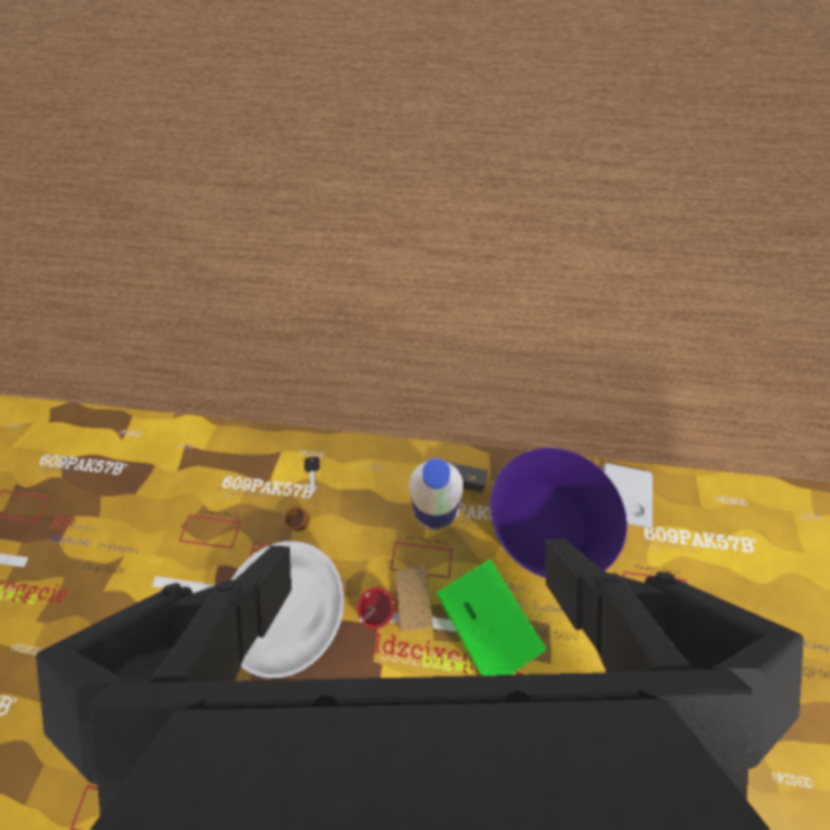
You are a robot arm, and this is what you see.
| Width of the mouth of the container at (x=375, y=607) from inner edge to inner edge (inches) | 1.5 inches |
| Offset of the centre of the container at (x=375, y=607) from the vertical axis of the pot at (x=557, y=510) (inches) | 9.5 inches |
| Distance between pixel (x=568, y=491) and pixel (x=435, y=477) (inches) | 9.4 inches |
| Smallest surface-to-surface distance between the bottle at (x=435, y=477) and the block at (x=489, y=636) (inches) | 2.6 inches |
